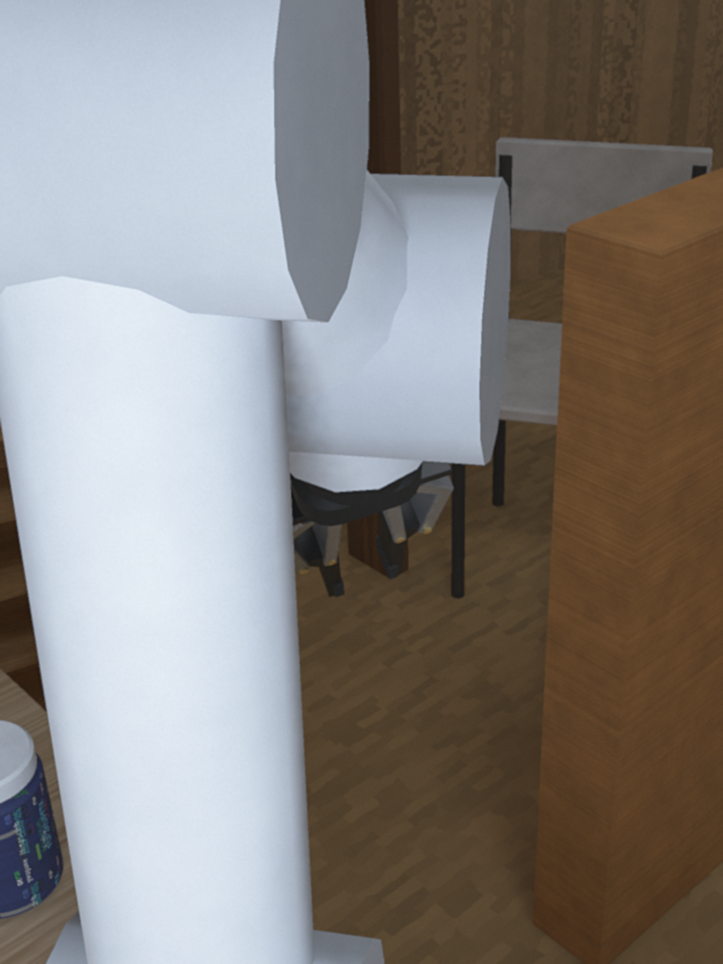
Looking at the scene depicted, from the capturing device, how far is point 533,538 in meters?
2.83

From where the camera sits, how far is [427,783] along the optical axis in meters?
2.18

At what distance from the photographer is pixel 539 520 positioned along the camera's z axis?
2895 millimetres

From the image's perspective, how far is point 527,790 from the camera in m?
2.15

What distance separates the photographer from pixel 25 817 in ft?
2.37

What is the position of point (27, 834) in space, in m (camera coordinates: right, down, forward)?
(-0.191, 0.202, 0.728)

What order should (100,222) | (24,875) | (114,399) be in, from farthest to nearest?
(24,875) > (114,399) > (100,222)

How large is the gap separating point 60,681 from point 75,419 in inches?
3.54

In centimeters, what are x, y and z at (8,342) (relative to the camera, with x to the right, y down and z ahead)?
(-9.1, -3.6, 32.7)

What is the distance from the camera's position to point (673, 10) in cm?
399.5

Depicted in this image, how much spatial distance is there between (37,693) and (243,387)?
1.98 metres

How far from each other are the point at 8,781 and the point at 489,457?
0.38m

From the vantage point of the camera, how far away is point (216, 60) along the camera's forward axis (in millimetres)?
269

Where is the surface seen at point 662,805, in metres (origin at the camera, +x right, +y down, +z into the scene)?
(0.418, 0.449, 1.764)

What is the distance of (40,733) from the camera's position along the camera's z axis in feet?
2.93

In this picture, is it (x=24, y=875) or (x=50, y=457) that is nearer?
(x=50, y=457)

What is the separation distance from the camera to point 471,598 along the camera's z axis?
2.64 meters

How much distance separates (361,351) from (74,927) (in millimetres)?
244

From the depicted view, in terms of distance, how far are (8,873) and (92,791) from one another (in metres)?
0.39

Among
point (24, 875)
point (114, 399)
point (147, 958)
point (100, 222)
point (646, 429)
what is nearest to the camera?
point (100, 222)

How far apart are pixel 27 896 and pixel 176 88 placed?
1.956ft

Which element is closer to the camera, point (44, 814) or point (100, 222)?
point (100, 222)

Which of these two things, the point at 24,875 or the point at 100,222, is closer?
the point at 100,222
